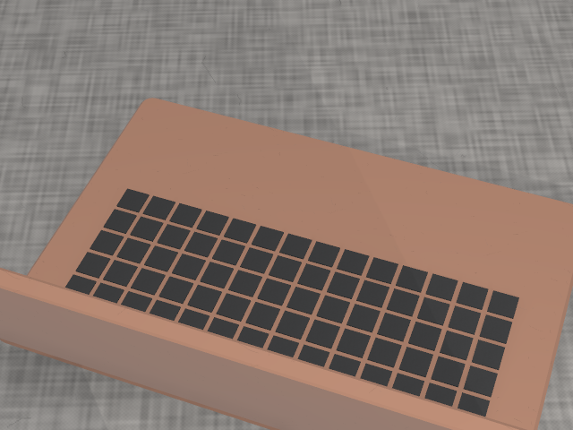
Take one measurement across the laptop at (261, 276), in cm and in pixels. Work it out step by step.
Physical span ≈ 31.9 cm
Edge pixels: (60, 225), (556, 351)
Span in pixels = sqrt((556 - 60)^2 + (351 - 225)^2) = 512 px
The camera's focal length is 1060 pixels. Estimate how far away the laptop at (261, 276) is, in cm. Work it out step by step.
Distance from the camera = focal length * physical span / span in pixels = 1060 * 31.9 / 512 = 66.0 cm
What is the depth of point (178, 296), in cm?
64.4
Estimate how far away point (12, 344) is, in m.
0.64
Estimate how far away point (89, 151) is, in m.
0.74
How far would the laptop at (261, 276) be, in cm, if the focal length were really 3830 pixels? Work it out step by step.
Distance from the camera = focal length * physical span / span in pixels = 3830 * 31.9 / 512 = 238.6 cm
